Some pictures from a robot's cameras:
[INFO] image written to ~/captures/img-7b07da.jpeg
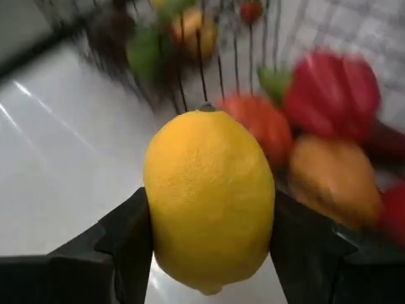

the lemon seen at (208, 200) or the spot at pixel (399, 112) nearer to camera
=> The lemon seen at (208, 200)
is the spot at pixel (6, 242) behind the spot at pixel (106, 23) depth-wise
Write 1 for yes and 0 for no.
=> 0
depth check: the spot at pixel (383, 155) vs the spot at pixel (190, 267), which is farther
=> The spot at pixel (383, 155)
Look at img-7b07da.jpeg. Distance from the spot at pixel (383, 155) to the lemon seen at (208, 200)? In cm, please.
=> Around 24 centimeters
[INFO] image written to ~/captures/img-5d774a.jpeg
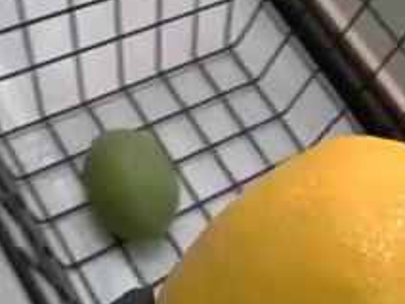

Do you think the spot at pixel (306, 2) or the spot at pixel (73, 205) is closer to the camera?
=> The spot at pixel (73, 205)
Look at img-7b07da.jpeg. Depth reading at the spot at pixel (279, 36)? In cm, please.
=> Around 38 centimeters
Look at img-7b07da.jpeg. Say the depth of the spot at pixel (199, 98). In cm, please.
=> Around 33 centimeters
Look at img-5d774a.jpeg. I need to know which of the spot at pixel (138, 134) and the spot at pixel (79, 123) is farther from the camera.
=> The spot at pixel (79, 123)
